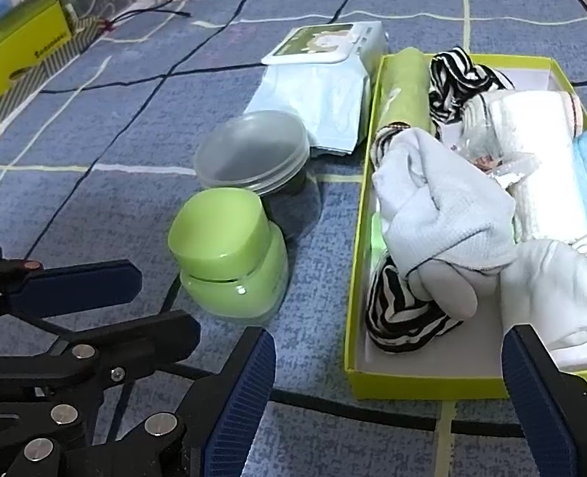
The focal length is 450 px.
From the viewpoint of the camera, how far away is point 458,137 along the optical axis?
0.308m

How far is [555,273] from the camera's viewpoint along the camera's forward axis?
0.167m

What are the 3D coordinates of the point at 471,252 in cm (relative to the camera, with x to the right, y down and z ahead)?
(7.7, 0.7, 18.5)

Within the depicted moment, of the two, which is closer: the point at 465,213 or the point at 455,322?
the point at 465,213

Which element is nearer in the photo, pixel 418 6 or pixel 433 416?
pixel 433 416

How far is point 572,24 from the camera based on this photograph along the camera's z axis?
1.339 ft

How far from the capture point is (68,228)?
34.6cm

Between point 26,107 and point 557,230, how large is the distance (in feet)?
2.250

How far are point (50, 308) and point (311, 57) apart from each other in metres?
0.229

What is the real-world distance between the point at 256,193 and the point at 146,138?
22.0 cm

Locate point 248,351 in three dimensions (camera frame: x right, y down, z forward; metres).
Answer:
(-0.012, 0.028, 0.109)

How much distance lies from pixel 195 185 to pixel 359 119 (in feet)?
0.439

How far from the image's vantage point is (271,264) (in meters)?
0.231

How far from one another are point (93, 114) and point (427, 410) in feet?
1.561

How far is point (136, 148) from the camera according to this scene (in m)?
0.402

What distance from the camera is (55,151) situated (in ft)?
1.469

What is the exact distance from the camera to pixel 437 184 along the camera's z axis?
195 millimetres

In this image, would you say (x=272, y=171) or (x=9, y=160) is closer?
(x=272, y=171)

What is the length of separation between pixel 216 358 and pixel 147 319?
0.103 metres

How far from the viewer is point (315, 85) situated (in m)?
0.290

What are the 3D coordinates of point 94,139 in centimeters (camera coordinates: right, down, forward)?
(-21.7, -10.0, 43.9)

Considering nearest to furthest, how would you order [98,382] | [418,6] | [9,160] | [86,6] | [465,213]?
[98,382] → [465,213] → [9,160] → [418,6] → [86,6]

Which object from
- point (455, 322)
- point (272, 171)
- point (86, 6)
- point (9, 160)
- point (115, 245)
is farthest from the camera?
point (86, 6)
